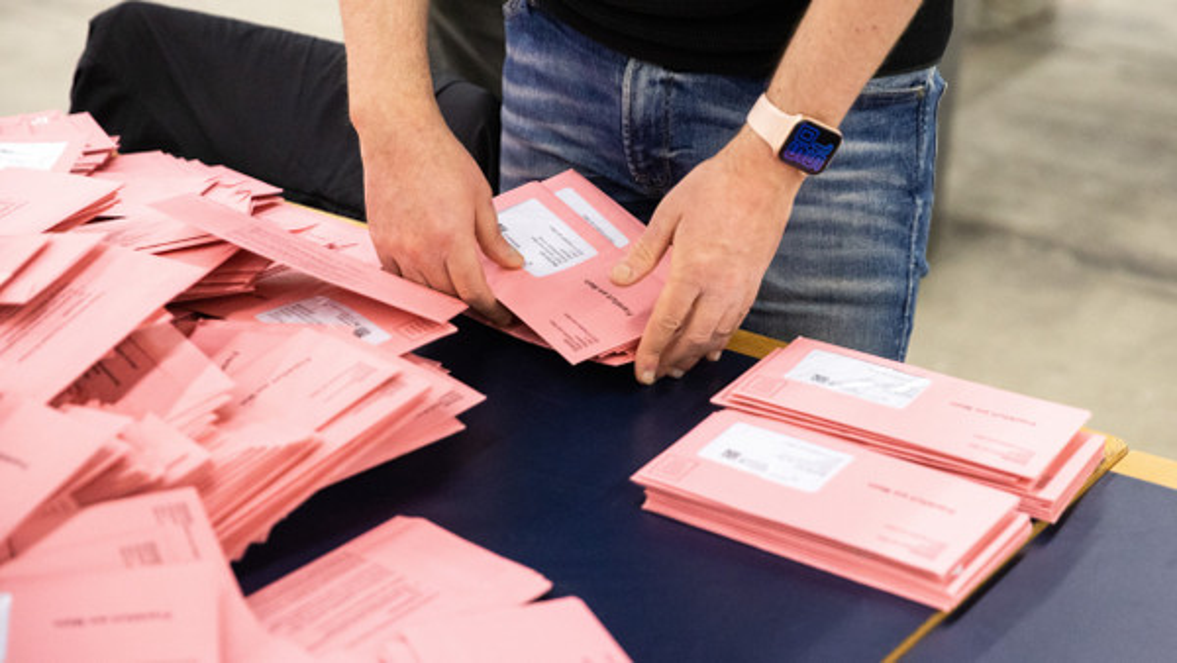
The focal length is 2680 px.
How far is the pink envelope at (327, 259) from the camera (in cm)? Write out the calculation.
Edge pixels: (168, 200), (454, 317)
Physical size ≈ 18.1 cm
Apparent size = √((454 - 168)² + (317 - 200)²) = 309 px
Distance = focal length × physical size / apparent size = 2680 × 18.1 / 309 = 157.0 cm
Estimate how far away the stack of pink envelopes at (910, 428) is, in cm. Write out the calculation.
Edge pixels: (759, 359), (1089, 477)
Physical size ≈ 19.0 cm
Apparent size = √((1089 - 759)² + (477 - 359)²) = 350 px
Distance = focal length × physical size / apparent size = 2680 × 19.0 / 350 = 145.5 cm
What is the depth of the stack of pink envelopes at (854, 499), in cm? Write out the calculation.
Edge pixels: (665, 449), (1004, 562)
Physical size ≈ 18.5 cm
Apparent size = √((1004 - 665)² + (562 - 449)²) = 357 px
Distance = focal length × physical size / apparent size = 2680 × 18.5 / 357 = 138.9 cm
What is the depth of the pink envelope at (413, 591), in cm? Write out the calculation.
Edge pixels: (269, 630), (516, 563)
Physical size ≈ 12.9 cm
Apparent size = √((516 - 269)² + (630 - 563)²) = 256 px
Distance = focal length × physical size / apparent size = 2680 × 12.9 / 256 = 135.0 cm
